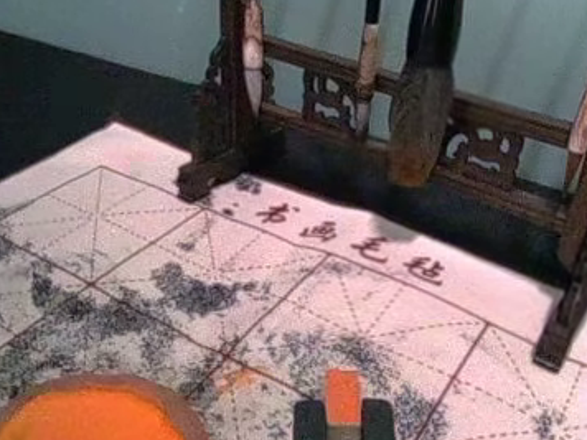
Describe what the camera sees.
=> A pale mat with dark smudges and printed grid lines lies on a dark surface, with Chinese characters along its far edge. A dark carved wooden rack stands behind it with brushes hanging from it. Something round and orange is at the lower left, and an orange and black gripper tip shows at the bottom.
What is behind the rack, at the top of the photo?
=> There is a plain blue-green wall or panel behind it.
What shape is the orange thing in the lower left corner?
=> It looks rounded, though its lower part is cut off by the edge of the photo.
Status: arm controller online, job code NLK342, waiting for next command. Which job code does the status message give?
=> NLK342
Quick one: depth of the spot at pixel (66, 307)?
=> That's 356 mm.
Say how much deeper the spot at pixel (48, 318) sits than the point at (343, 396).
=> Roughly 188 mm.
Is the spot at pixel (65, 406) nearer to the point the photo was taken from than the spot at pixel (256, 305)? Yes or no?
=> yes
